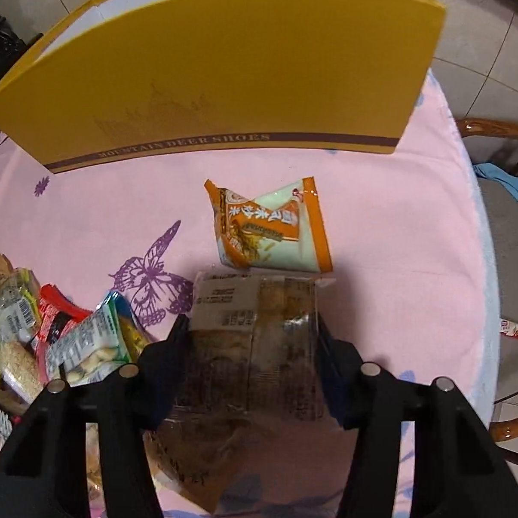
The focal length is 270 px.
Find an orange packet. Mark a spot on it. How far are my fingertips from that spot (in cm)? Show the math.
Where the fingertips would meet: pixel (253, 325), depth ~ 12.9 cm
Orange packet: pixel (276, 230), depth ~ 13.7 cm
Forward = object depth - fingertip depth = 13.7 - 12.9 = 0.8 cm
Right of the fingertips ~ 1.2 cm
Down from the fingertips ~ -4.8 cm
Straight-line distance = sqrt(forward**2 + right**2 + down**2) = sqrt(0.8**2 + 1.2**2 + (-4.8)**2) = 5.0 cm
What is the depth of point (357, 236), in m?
0.152
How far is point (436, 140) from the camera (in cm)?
16.1
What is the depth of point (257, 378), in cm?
9.8
